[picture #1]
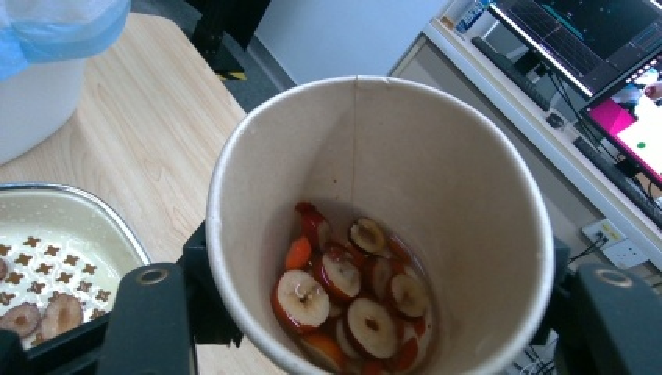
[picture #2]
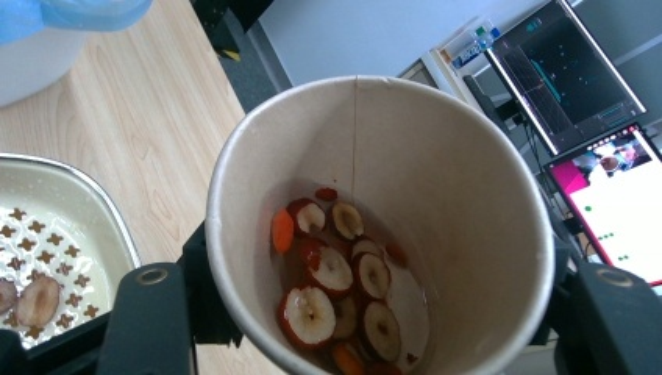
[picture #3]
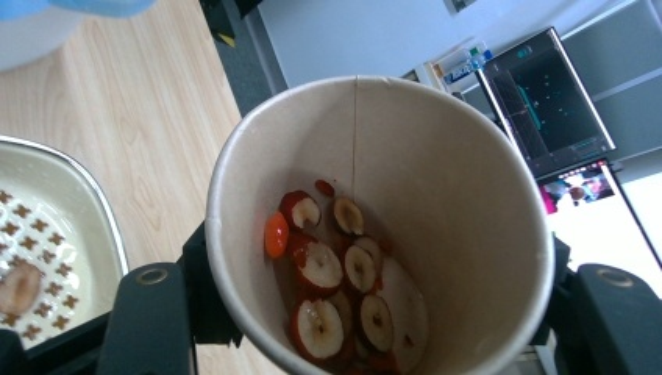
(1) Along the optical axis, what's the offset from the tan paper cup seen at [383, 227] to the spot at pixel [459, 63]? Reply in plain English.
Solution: Close to 1.274 m.
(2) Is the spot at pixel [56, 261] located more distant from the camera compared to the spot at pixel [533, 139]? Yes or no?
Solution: no
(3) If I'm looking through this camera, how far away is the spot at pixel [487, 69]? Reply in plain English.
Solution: The depth is 1.649 m.
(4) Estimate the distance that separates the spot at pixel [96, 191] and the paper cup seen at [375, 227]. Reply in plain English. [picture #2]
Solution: About 0.170 m.
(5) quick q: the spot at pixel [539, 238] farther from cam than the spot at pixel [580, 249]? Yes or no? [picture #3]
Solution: no
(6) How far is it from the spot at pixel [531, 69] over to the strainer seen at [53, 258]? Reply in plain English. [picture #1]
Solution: That's roughly 1.926 m.
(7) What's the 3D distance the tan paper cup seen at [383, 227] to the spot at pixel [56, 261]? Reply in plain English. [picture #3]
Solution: 0.187 m
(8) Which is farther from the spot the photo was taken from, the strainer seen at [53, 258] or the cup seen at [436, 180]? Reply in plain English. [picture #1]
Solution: The more distant is the strainer.
